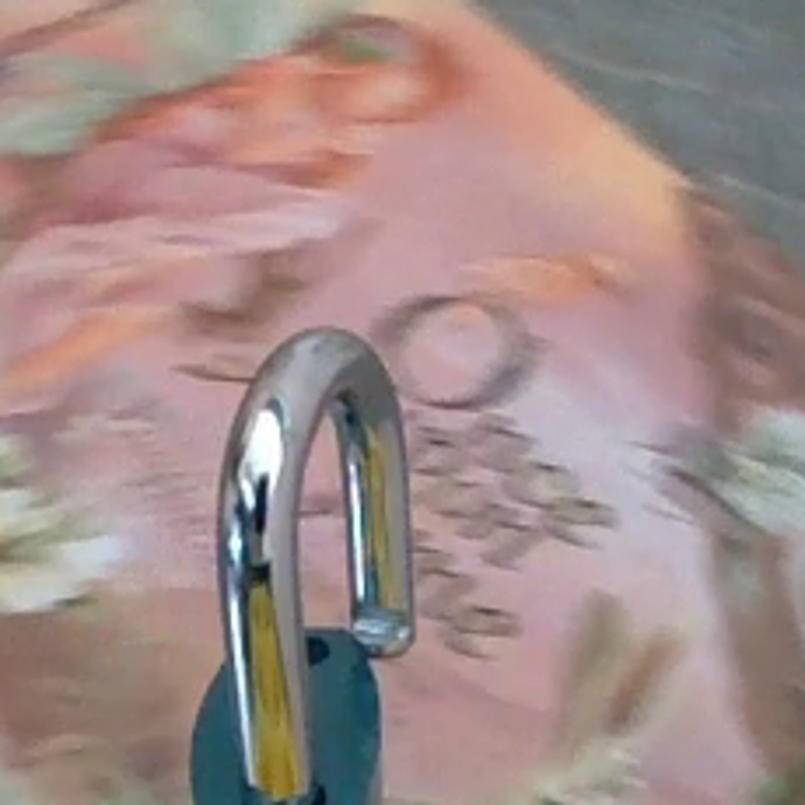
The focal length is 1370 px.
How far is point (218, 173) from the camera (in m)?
0.267
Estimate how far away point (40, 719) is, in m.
0.204
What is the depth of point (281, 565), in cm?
8.0
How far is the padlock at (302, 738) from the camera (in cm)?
8.2
